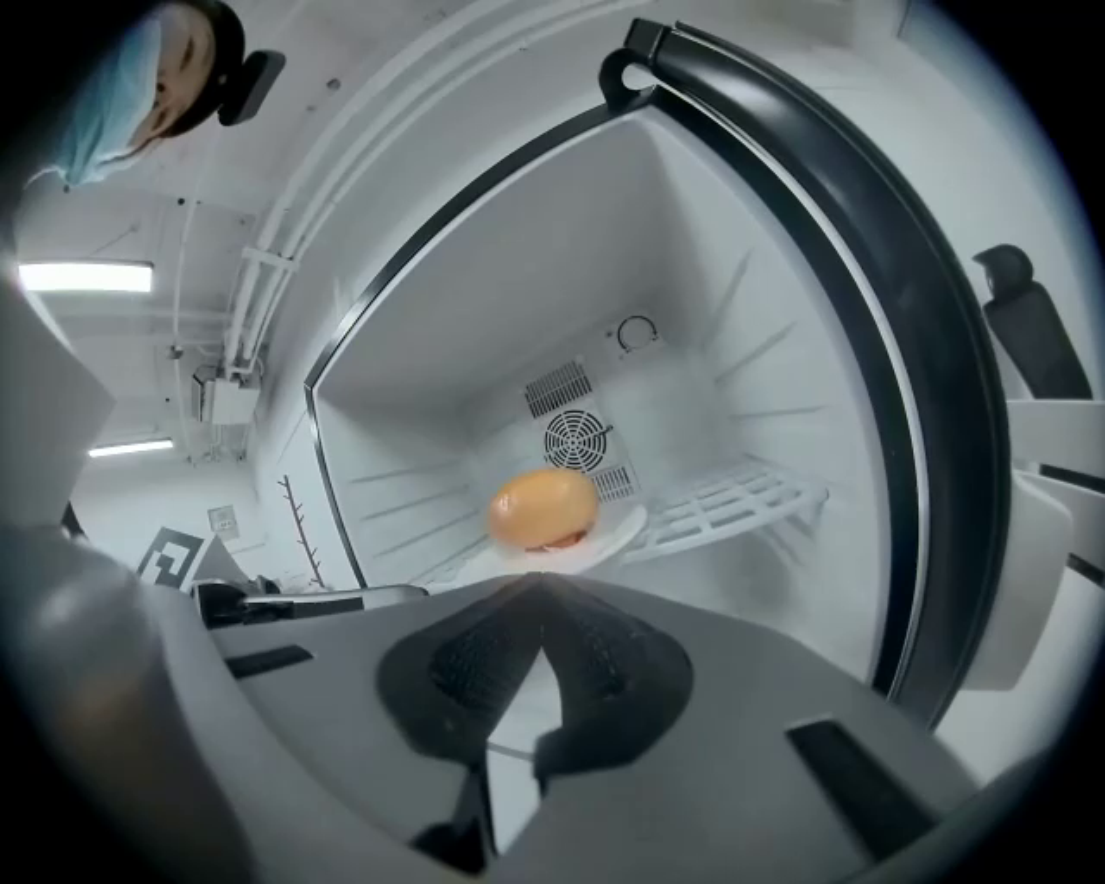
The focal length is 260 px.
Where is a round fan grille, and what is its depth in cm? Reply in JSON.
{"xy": [574, 434], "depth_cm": 32.6}
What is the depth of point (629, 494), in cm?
30.9
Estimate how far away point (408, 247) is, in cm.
14.7
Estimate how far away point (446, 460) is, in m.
0.358
